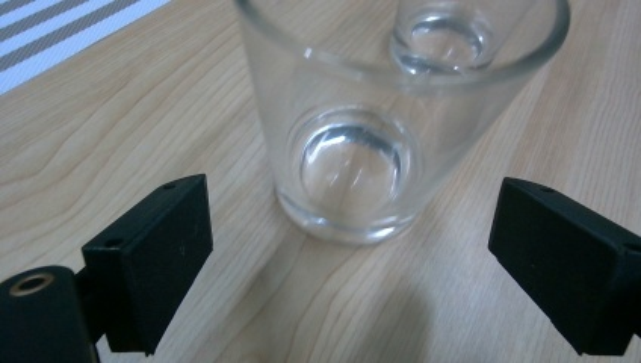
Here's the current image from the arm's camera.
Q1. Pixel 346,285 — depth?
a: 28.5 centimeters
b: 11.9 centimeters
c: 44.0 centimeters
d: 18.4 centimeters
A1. b

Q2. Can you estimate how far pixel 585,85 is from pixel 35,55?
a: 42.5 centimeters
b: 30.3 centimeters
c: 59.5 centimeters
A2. b

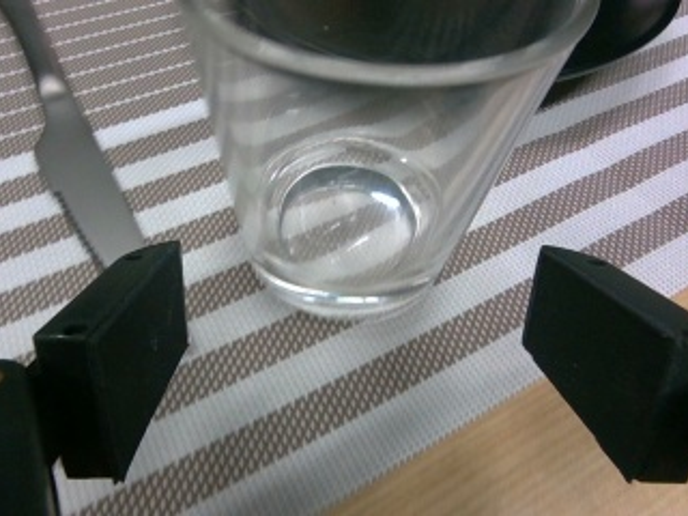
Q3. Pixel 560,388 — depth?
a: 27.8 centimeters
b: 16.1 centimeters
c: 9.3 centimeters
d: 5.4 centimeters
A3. c

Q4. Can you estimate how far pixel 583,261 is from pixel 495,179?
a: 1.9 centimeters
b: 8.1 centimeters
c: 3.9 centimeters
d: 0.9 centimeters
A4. b

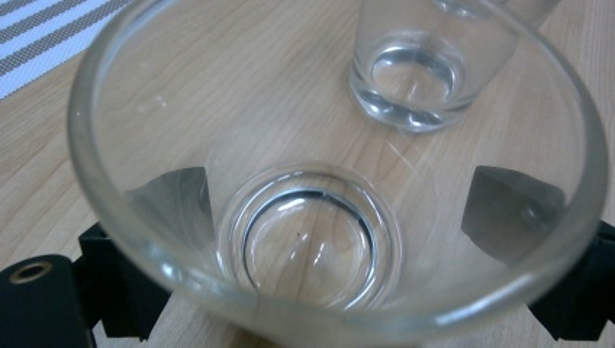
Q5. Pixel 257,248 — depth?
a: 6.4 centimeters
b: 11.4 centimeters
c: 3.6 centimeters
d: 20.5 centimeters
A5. b

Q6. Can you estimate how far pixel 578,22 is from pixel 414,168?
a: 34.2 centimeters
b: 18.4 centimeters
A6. b

